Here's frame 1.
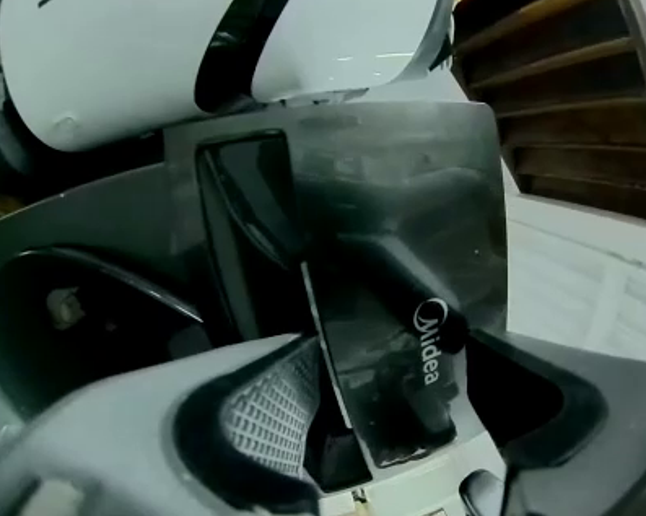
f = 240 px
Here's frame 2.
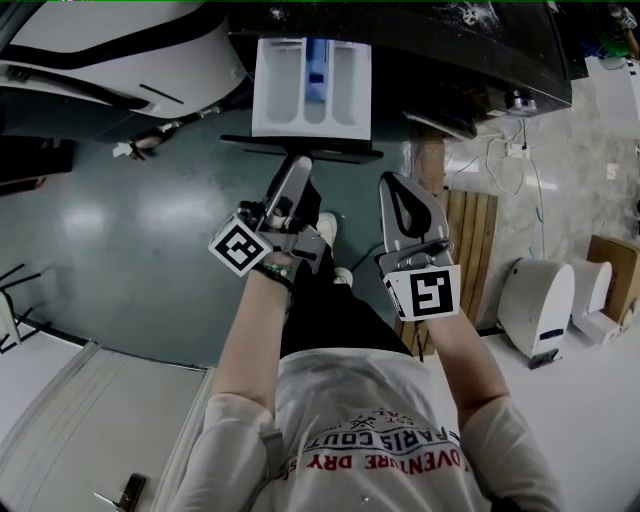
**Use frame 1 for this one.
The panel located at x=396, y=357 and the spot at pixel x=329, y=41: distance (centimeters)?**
approx. 44.3 centimetres

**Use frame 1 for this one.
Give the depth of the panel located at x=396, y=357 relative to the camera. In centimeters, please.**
approx. 10.2 centimetres

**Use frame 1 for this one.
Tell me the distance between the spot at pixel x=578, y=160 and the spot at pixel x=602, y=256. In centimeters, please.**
approx. 66.4 centimetres

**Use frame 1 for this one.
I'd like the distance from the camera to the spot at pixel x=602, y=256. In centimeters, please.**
approx. 93.0 centimetres

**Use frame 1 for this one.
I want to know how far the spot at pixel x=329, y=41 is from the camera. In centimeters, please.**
approx. 31.0 centimetres

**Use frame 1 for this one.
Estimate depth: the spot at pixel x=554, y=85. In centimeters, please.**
approx. 72.7 centimetres

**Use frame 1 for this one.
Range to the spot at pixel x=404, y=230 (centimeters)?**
approx. 9.1 centimetres

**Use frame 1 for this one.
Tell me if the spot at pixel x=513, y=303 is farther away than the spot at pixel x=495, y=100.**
yes

